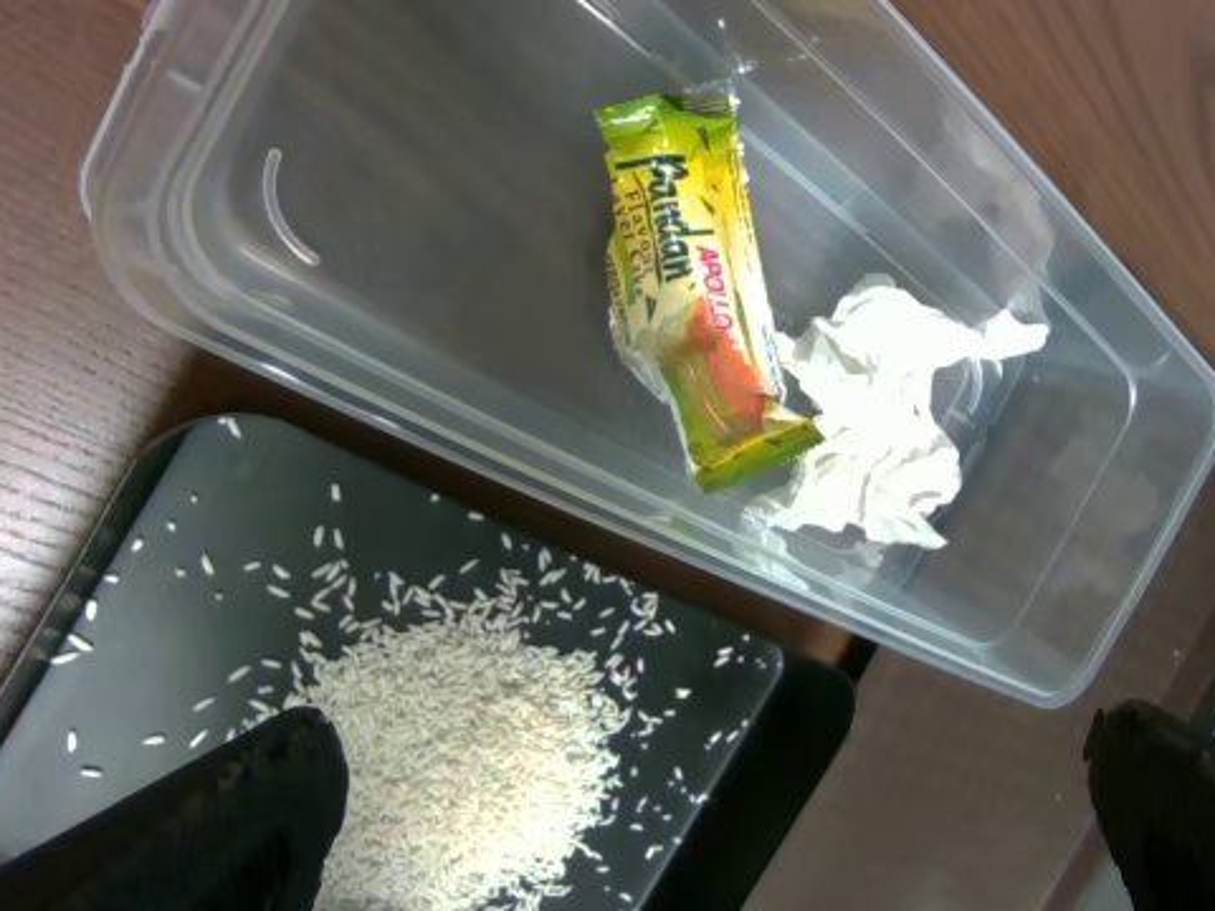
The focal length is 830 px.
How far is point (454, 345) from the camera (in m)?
0.259
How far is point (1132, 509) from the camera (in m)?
0.304
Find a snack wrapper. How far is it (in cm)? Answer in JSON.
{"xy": [694, 342], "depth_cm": 27.4}
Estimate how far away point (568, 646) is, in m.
0.309
